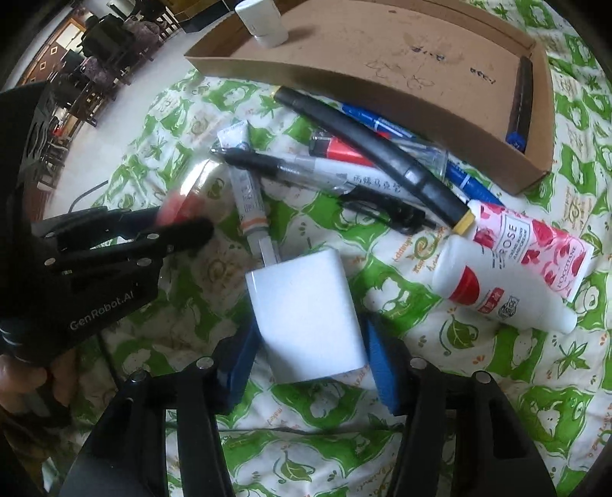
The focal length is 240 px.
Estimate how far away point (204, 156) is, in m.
0.146
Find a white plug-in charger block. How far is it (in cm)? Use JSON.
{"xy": [302, 302], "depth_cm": 9.8}
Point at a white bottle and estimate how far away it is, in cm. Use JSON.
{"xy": [472, 276], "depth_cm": 7.7}
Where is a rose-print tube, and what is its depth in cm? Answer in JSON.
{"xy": [502, 230], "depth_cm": 8.2}
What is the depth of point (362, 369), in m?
0.103
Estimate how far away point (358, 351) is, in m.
0.092
